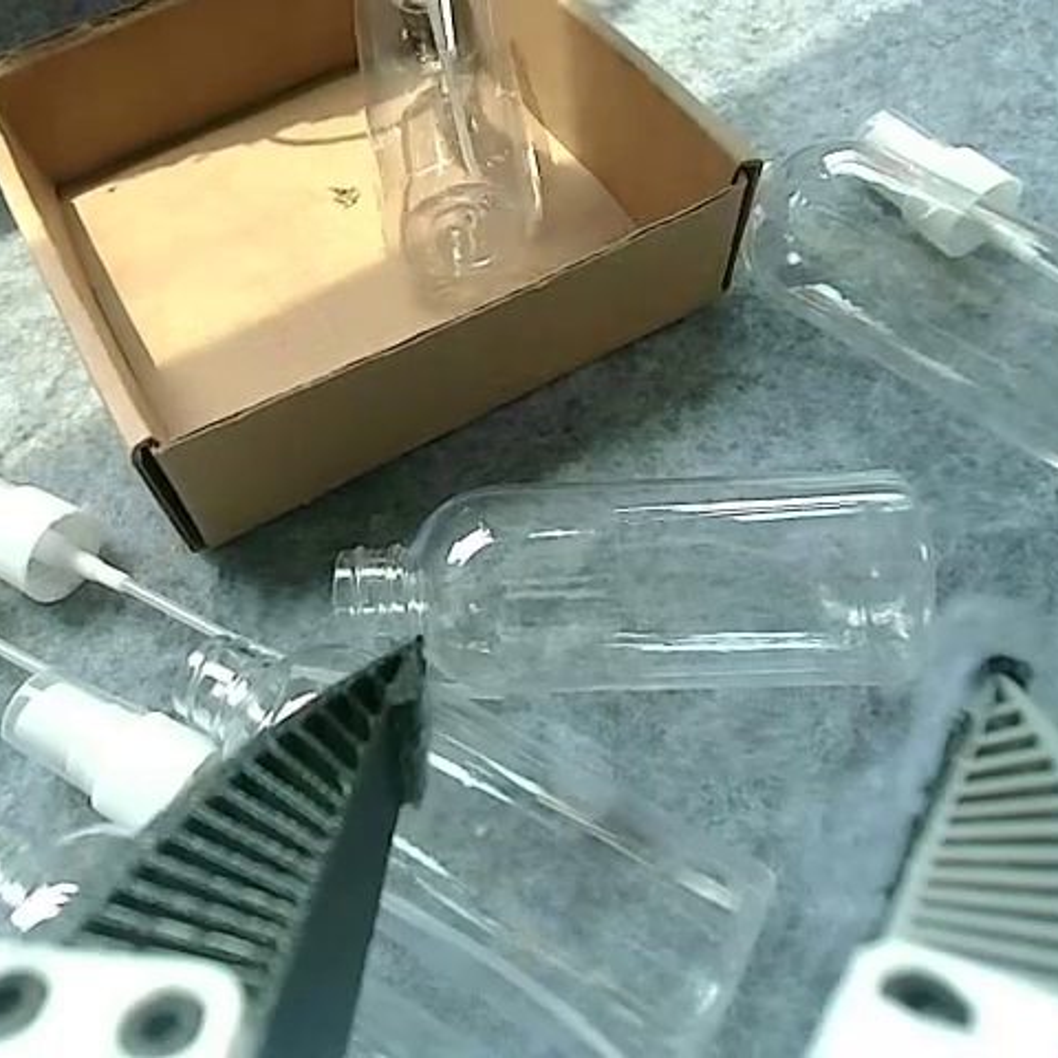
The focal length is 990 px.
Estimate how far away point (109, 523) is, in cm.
24.3
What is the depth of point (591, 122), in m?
0.28
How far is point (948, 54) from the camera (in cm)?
30.3
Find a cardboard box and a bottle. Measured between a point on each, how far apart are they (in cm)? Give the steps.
Cardboard box: pixel (175, 144), depth ≈ 31.2 cm
Bottle: pixel (713, 583), depth ≈ 21.9 cm
Difference in the image plane ≈ 19.5 cm
Depth difference = 31.2 - 21.9 = 9.3 cm
Distance = √(difference in the image plane² + depth difference²) = √(19.5² + 9.3²) = 21.6 cm
